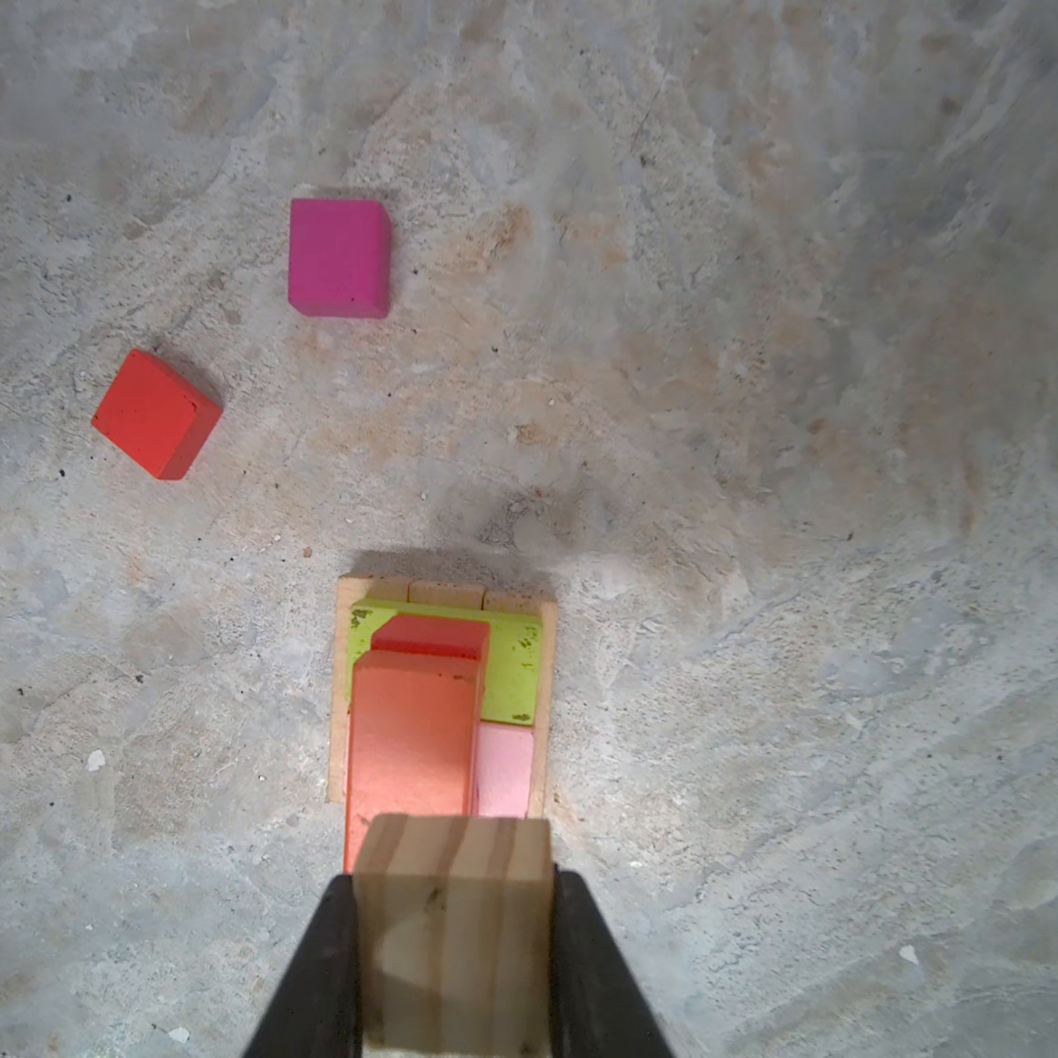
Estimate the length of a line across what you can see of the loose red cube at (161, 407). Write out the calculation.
Physical size: about 3.2 cm
Endpoints: (129, 456), (182, 376)
Size in the image = sqrt((182 - 129)^2 + (456 - 376)^2) = 96 px
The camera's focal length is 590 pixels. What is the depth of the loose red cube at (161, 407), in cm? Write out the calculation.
Depth = focal length * physical size / size in the image = 590 * 3.2 / 96 = 19.7 cm
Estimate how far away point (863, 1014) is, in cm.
21.0
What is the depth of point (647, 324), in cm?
19.5
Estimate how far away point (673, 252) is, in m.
0.192
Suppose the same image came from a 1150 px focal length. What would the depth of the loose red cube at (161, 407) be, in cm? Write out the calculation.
Depth = focal length * physical size / size in the image = 1150 * 3.2 / 96 = 38.3 cm
